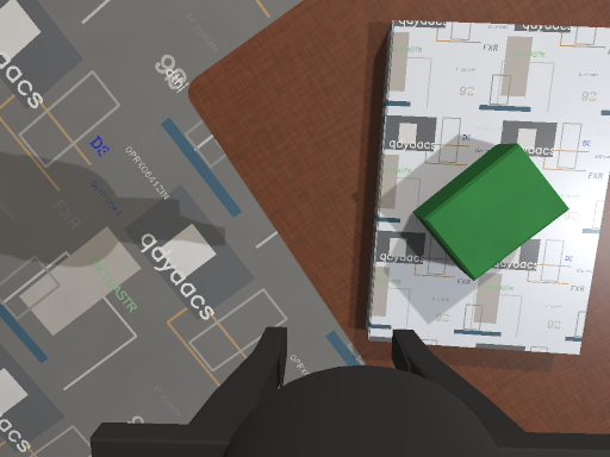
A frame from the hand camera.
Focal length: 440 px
Find the distance between the block near x=491, y=210 and the camera. Report lengths in cm. Answer in a sentence.
It's 21.5 cm away.

Tell me the distance between the camera and the book near x=450, y=129. Report lengths in cm. Answer in a sentence.
Its depth is about 23.9 cm.

Find the real distance, not the image one, between the block near x=491, y=210 and the book near x=450, y=129. Report lengths in cm. Tell me briefly.
Somewhere around 5.2 cm.

What's the length of the vector from pixel x=452, y=220 to pixel x=543, y=35, in cm? Tell me briefly.
Best guess: 11.0 cm.

For the log: distance between pixel x=380, y=146 and pixel x=282, y=261, in cm? Tell me briefly.
Approximately 9.0 cm.

What distance separates pixel x=51, y=141 from pixel x=467, y=120, in cm? Answer in a sentence.
The distance is about 24.3 cm.

